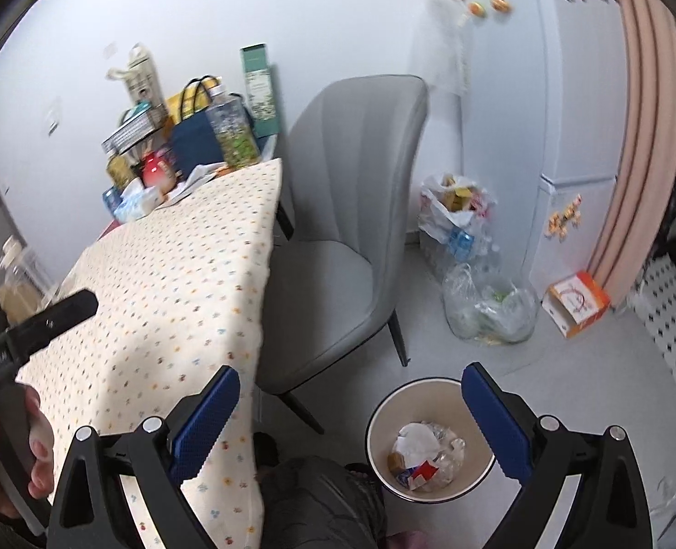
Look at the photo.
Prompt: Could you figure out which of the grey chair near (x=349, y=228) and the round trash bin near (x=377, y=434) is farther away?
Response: The grey chair.

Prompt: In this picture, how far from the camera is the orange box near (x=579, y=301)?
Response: 80.9 cm.

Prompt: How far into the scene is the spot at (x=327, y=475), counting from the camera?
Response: 30.8 cm.

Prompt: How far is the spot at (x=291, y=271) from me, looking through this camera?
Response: 78.1 cm.

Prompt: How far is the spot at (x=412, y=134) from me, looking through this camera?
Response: 41.5 cm.

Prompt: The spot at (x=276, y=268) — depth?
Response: 80.8 cm.

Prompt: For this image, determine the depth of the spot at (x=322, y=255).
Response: 80.2 cm.

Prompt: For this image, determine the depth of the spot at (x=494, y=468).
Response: 60.6 cm.

